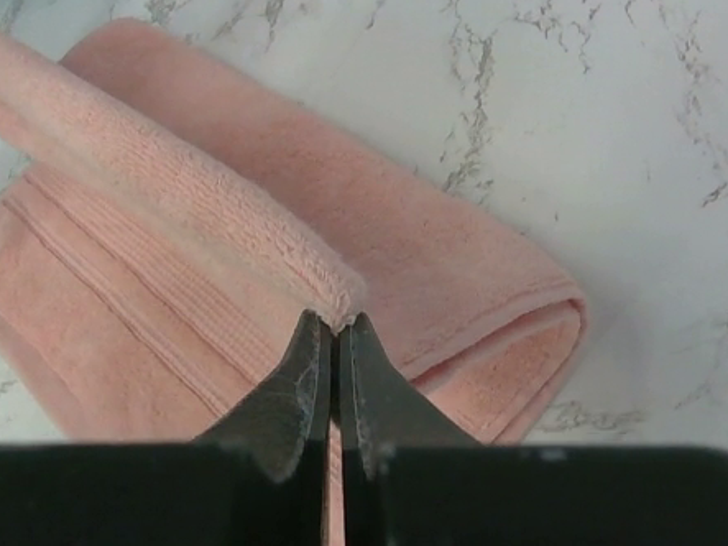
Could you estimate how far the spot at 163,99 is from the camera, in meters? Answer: 0.382 metres
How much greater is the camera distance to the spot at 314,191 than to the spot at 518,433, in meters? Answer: 0.062 metres
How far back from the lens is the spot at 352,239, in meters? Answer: 0.302 metres
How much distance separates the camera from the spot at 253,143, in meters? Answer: 0.348 metres
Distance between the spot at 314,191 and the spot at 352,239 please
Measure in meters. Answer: 0.039 metres
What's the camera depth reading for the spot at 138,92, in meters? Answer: 0.391 metres
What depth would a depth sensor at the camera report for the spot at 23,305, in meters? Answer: 0.375 metres
